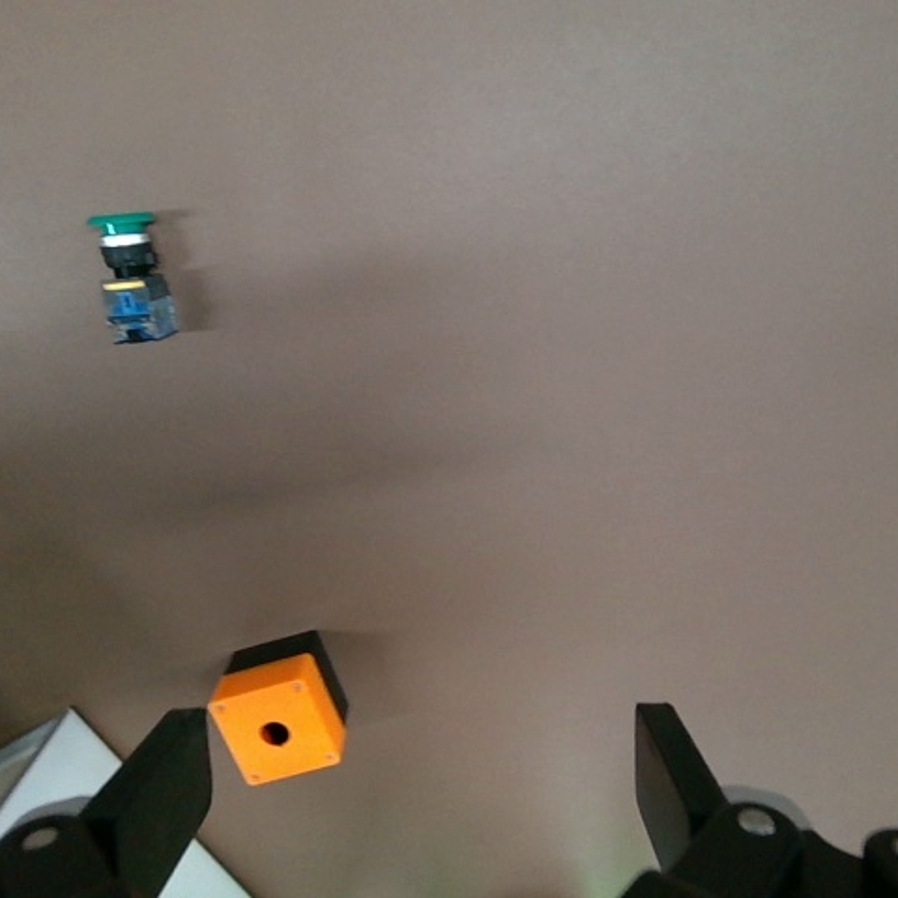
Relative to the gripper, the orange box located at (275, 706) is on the left.
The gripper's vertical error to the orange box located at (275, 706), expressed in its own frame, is 6.3 inches down.
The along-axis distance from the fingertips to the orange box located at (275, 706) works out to 13.1 inches.
